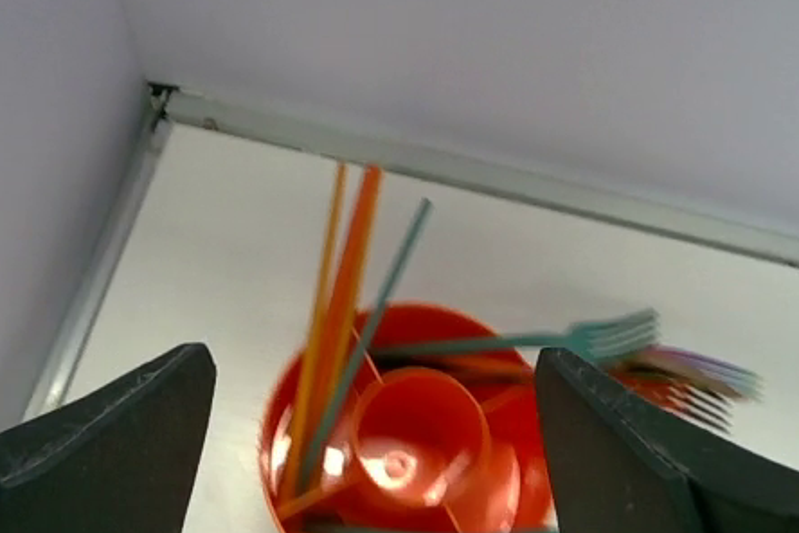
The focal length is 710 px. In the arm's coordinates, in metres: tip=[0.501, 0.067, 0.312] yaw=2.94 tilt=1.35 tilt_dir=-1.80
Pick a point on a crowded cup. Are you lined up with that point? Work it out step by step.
Crowded cup: at (276, 458)
Where the gripper would land if it went straight down: (328, 510)
Gap right in the image ≈ -0.026 m
Gap up in the image ≈ 0.022 m
Image right, in the arm's axes = (cos(yaw), sin(yaw)) = (cos(2.94), sin(2.94)) = (-0.980, 0.200)
Image up, in the arm's axes = (-sin(yaw), cos(yaw)) = (-0.200, -0.980)
Move = gap right × image right + gap up × image up = -0.026 × (-0.980, 0.200) + 0.022 × (-0.200, -0.980) = (0.021, -0.027) m
Target = tip + move = (0.501, 0.067) + (0.021, -0.027) = (0.522, 0.040) m
Length of the move = √(0.021² + (-0.027)²) = 0.034 m
Lined up (within 0.02 m)? 0.034 ≥ 0.02, so no
